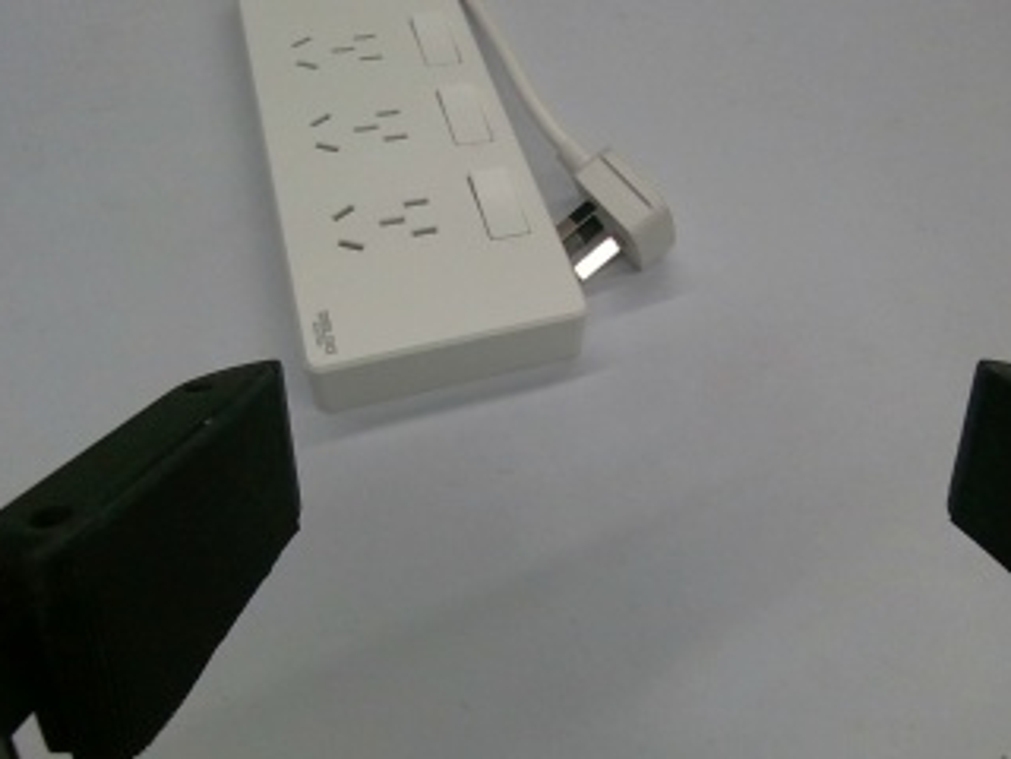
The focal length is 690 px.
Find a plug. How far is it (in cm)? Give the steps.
Pixel: (620, 222)
Edges: (588, 160), (633, 265)
Span in the image = sqrt((633 - 588)^2 + (265 - 160)^2) = 114 px
Real span: about 3.9 cm
Distance from the camera = focal length * real span / span in the image = 690 * 3.9 / 114 = 23.6 cm
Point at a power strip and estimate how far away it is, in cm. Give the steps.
Pixel: (431, 276)
Edges: (280, 207), (525, 161)
Span in the image = sqrt((525 - 280)^2 + (207 - 161)^2) = 249 px
Real span: about 8.3 cm
Distance from the camera = focal length * real span / span in the image = 690 * 8.3 / 249 = 23.0 cm
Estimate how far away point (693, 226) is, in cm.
26.9
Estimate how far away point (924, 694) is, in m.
0.192
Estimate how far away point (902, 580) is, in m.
0.208
